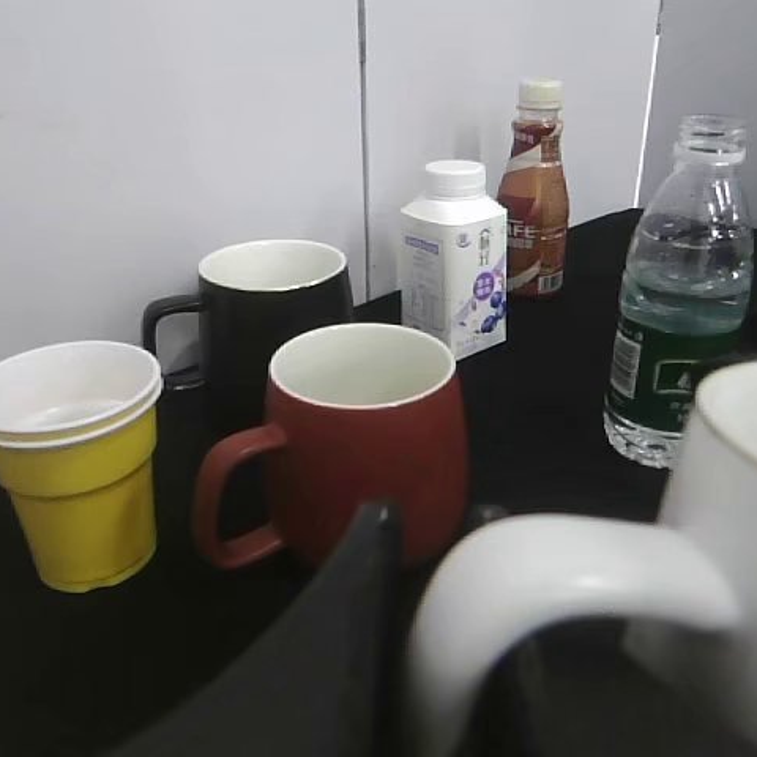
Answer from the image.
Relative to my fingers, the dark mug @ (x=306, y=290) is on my left.
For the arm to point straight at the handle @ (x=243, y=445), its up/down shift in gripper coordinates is 6 cm down.
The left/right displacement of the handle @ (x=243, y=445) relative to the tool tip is 7 cm left.
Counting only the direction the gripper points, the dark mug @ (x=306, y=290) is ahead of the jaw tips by 28 cm.
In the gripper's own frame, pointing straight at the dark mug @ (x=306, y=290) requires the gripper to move down.
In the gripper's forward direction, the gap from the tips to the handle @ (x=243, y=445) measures 16 cm.
